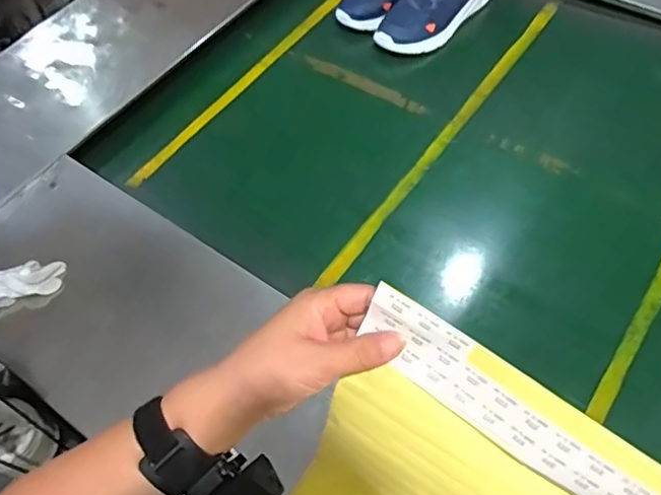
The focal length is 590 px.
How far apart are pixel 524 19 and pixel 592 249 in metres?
0.500

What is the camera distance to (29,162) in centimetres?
92.6

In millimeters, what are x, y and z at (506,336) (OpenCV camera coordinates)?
(213, 108, 713)

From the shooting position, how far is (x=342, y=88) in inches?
38.84

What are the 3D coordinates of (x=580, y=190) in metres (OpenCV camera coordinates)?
(0.351, -0.080, 0.839)

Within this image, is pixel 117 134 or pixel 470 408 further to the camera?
pixel 117 134

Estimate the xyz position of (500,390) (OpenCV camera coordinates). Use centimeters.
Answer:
(9.7, 8.2, 33.5)

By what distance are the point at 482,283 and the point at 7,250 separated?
66.8cm

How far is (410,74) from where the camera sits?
101.1 cm

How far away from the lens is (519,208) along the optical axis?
825 millimetres

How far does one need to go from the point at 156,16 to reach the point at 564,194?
0.765 meters

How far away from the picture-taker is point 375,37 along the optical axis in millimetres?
1042

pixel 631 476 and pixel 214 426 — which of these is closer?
pixel 631 476

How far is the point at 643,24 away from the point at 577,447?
1.006 metres

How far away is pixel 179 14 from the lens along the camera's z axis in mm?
1100

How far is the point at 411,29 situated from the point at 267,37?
0.266m

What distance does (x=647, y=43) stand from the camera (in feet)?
3.577

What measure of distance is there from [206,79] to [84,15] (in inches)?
9.99

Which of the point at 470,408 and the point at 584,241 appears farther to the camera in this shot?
the point at 584,241

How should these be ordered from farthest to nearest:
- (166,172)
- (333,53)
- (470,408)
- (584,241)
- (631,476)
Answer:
(333,53) → (166,172) → (584,241) → (470,408) → (631,476)

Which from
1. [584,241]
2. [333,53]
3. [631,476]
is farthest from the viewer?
[333,53]

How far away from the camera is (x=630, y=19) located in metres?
1.077

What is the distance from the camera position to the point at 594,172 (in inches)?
34.22
